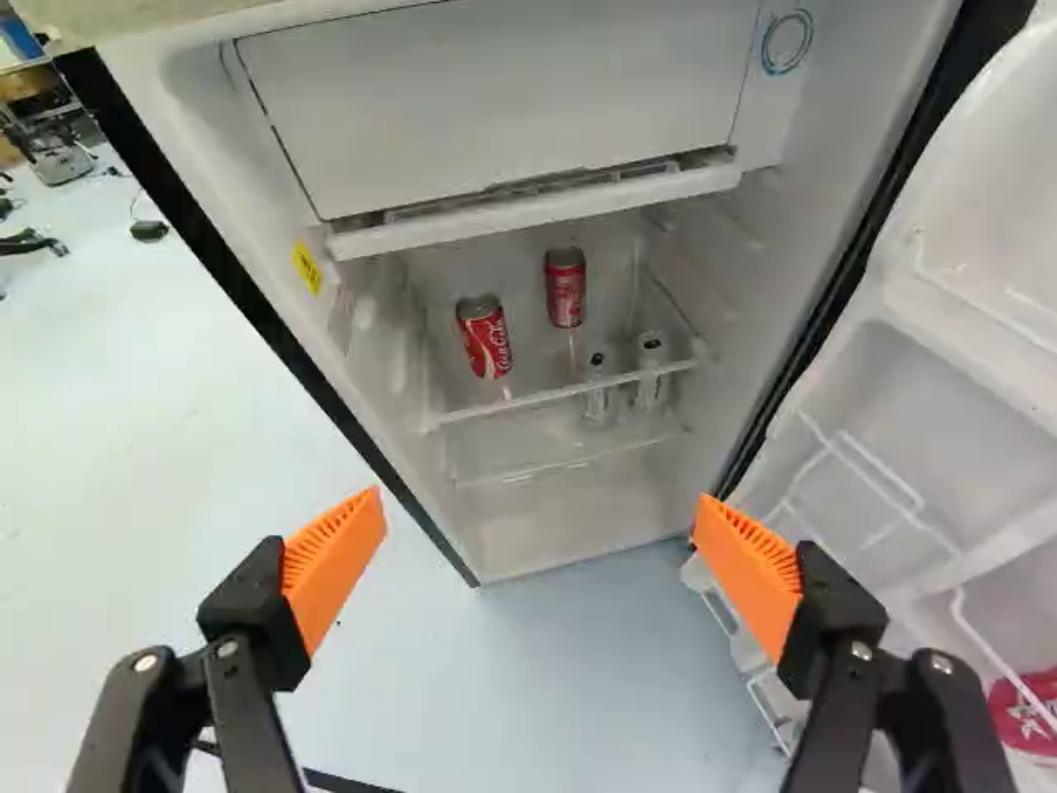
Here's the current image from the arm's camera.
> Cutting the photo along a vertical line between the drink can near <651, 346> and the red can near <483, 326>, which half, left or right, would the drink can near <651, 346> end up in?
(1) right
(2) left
(1) right
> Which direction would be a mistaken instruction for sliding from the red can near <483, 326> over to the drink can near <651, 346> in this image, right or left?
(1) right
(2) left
(2) left
